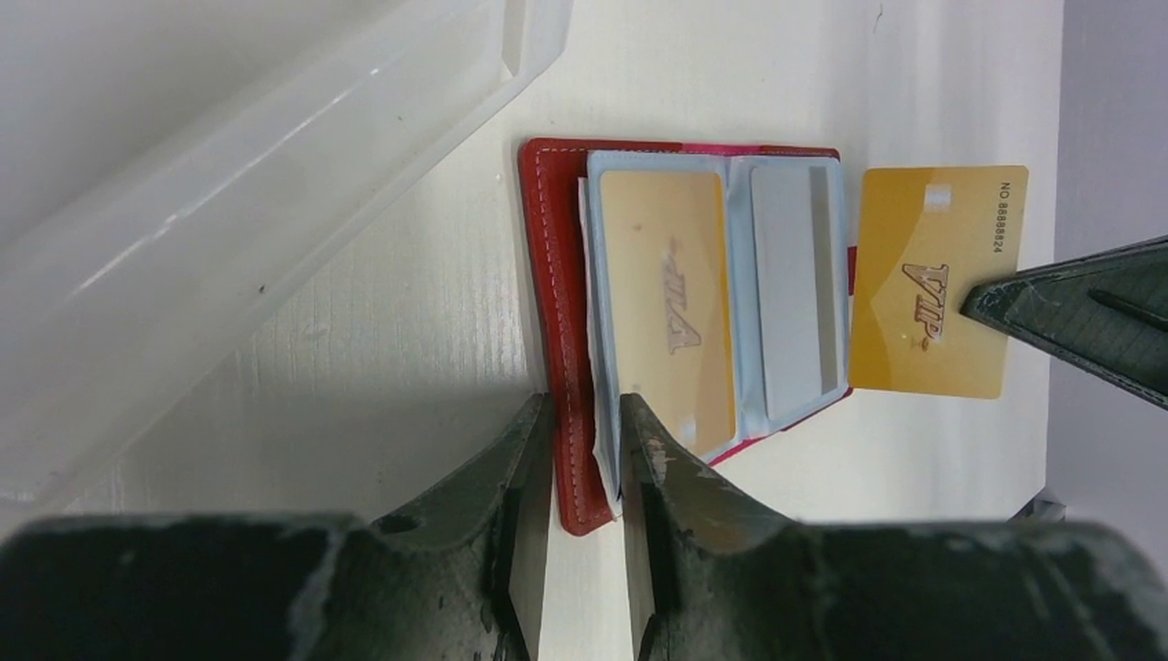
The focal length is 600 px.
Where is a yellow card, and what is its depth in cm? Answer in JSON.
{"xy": [942, 212], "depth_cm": 21.5}
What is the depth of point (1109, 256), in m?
0.20
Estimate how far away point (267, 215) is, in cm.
10.8
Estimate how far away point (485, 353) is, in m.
0.14
